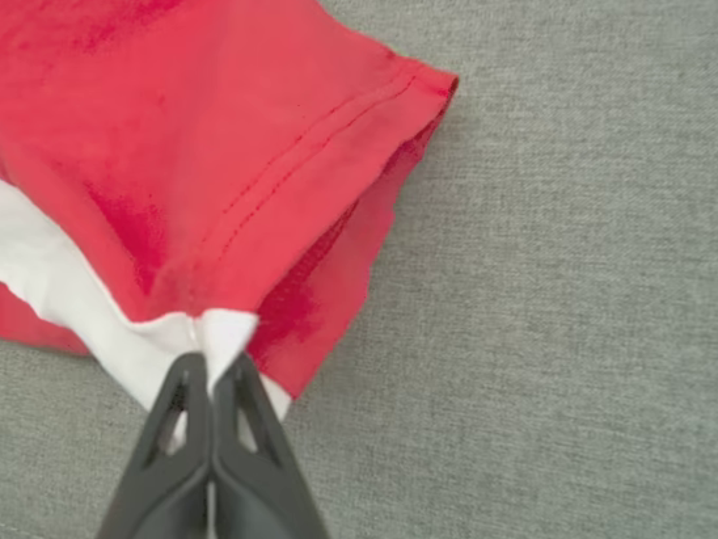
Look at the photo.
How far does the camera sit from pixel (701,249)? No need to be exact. 0.19 metres
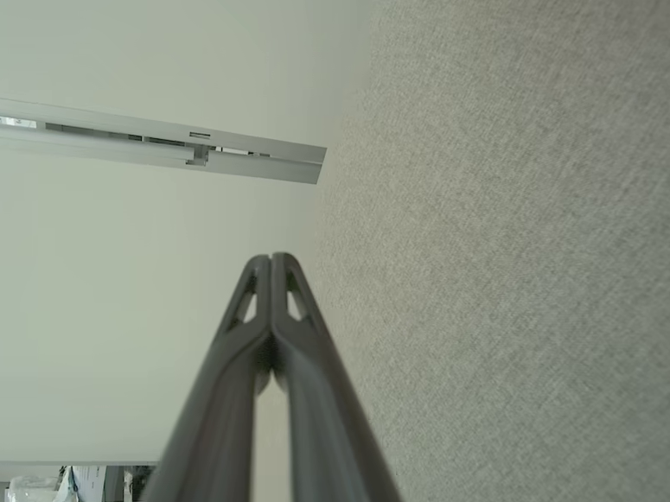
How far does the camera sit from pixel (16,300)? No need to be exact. 0.80 metres
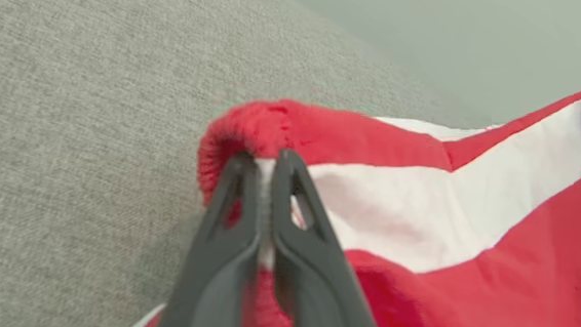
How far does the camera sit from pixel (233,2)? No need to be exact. 0.26 metres
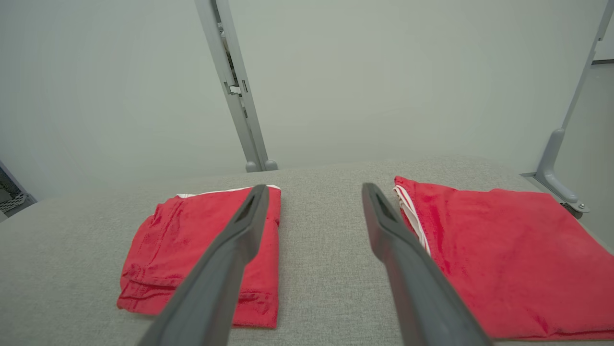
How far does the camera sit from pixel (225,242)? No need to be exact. 0.08 metres
